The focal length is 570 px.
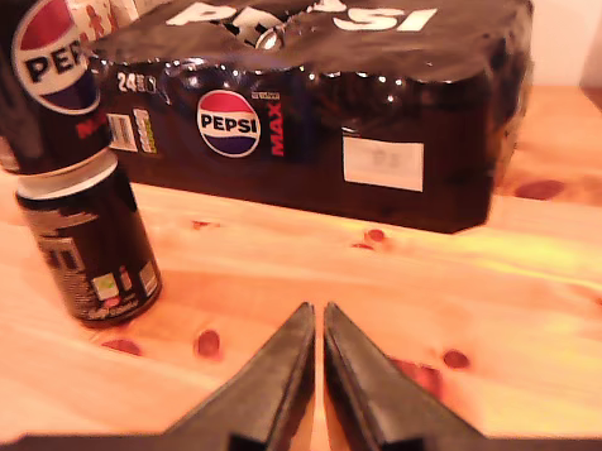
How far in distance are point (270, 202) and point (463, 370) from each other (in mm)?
224

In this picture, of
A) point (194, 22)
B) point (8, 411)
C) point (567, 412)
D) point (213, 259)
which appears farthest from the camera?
point (194, 22)

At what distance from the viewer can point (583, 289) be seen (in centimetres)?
36.2

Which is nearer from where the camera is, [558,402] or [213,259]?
[558,402]

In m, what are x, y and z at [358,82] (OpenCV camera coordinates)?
(0.040, -0.099, 0.391)

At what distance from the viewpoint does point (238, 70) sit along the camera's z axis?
434 mm

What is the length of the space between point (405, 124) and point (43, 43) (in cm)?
22.6

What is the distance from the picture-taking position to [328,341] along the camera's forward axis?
0.11m

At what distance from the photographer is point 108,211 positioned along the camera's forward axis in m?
0.35

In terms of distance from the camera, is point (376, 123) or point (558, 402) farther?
point (376, 123)

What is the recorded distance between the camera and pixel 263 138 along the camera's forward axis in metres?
0.45

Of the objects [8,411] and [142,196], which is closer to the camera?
[8,411]

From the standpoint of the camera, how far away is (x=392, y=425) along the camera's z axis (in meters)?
0.08

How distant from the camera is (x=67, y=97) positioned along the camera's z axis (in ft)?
1.00

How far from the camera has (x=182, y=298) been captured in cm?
40.3

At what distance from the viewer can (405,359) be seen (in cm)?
33.5

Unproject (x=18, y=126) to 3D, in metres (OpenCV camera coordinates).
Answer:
(-0.148, -0.052, 0.301)

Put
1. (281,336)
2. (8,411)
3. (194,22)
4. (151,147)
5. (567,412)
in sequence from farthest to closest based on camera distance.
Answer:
(194,22)
(151,147)
(8,411)
(567,412)
(281,336)

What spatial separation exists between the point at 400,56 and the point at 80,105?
0.22 meters

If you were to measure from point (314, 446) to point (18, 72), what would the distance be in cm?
23.9

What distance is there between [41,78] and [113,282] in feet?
0.45

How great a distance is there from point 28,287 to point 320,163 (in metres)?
0.24

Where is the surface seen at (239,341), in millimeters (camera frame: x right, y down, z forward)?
(-38, 73, 363)
